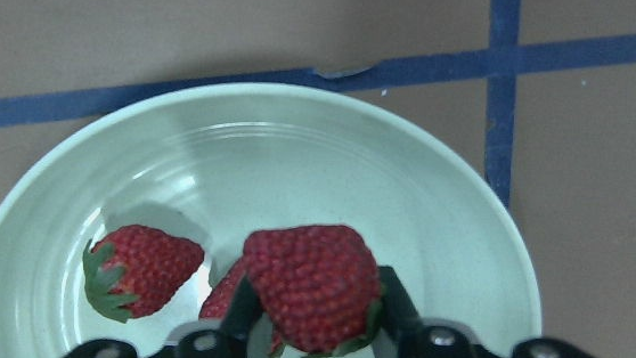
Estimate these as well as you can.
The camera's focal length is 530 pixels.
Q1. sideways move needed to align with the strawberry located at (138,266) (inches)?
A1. To be in line with the strawberry located at (138,266), the fingertips should slide 2 inches left.

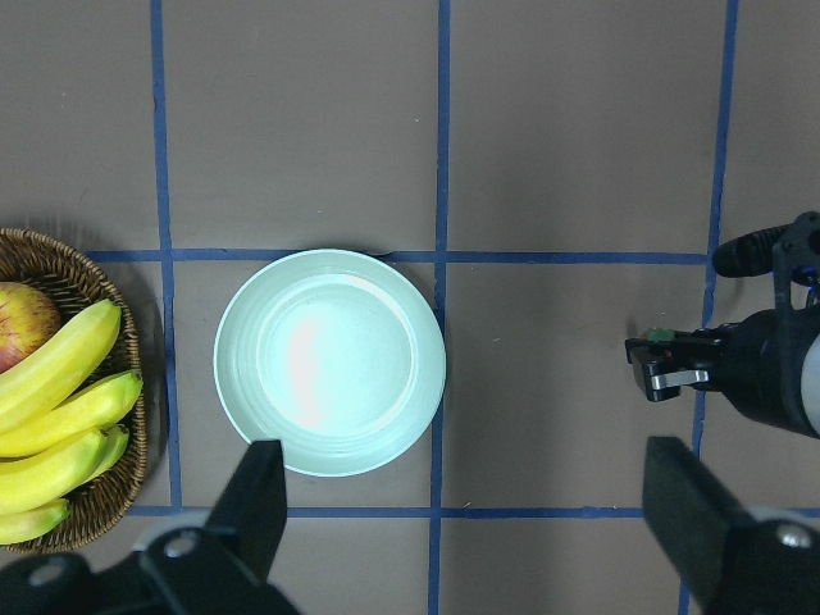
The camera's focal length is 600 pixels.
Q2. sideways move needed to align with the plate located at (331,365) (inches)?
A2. To be in line with the plate located at (331,365), the fingertips should slide 4 inches left.

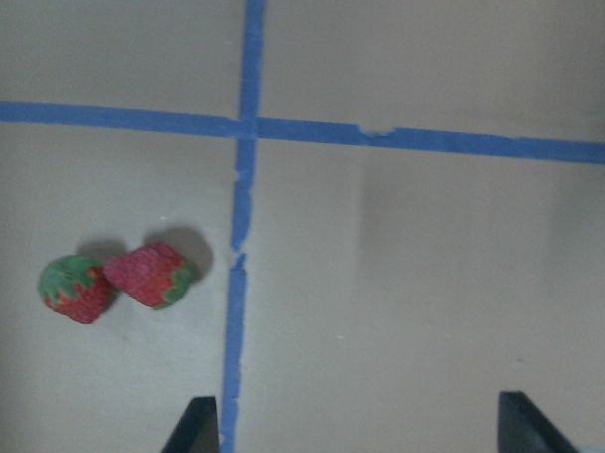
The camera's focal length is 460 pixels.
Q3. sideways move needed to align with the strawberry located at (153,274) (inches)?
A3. To be in line with the strawberry located at (153,274), the fingertips should slide 4 inches left.

